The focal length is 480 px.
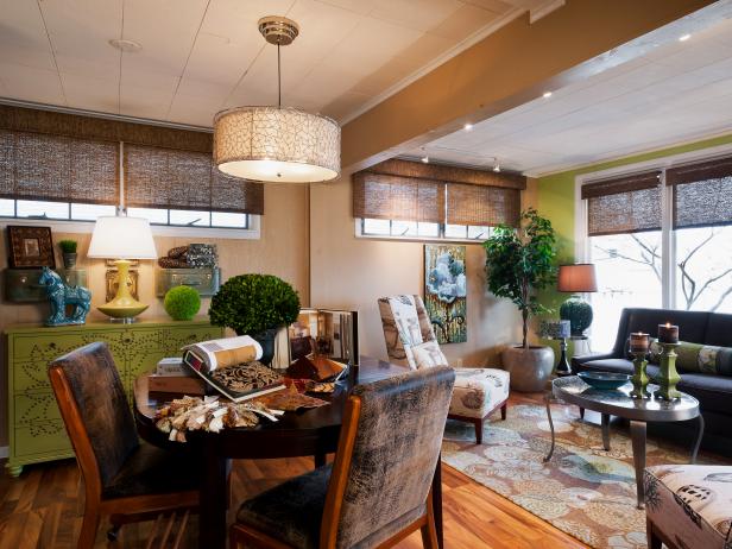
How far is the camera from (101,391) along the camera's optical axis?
5.65 feet

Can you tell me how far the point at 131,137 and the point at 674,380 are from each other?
390cm

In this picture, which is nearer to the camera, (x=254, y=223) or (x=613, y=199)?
(x=254, y=223)

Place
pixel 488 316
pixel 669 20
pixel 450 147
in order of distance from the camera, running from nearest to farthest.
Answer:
pixel 669 20, pixel 450 147, pixel 488 316

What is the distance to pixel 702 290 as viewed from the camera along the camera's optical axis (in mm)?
4223

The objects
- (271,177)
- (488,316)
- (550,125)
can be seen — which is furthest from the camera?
(488,316)

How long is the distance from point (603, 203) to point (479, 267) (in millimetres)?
1388

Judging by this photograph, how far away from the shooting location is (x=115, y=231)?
3078mm

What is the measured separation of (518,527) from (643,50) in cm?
217

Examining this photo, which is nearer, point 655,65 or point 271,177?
point 271,177

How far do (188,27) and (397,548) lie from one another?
2.61m

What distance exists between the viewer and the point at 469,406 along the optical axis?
345 cm

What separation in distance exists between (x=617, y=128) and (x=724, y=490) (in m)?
3.09

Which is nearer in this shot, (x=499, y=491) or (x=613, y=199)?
(x=499, y=491)

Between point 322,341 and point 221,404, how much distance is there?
0.68 m

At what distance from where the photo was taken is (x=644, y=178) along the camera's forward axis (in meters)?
4.54

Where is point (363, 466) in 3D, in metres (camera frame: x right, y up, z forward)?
(-0.01, -0.50, 1.26)

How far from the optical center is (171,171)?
12.1ft

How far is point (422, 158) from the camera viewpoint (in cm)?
473

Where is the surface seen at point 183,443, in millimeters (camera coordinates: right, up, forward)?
(-535, -497, 1418)

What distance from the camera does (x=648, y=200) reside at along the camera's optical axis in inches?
178

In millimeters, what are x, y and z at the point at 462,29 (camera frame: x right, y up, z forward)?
(471, 1192, 2348)

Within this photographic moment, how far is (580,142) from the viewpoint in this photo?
4270mm
